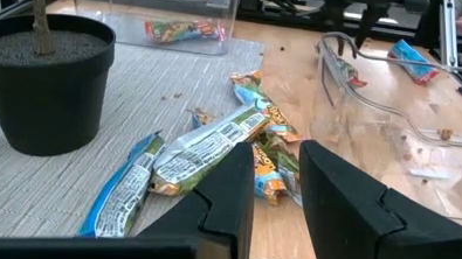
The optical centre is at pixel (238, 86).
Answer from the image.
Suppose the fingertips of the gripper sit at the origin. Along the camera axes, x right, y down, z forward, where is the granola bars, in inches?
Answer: (-1.7, 1.5, 8.6)
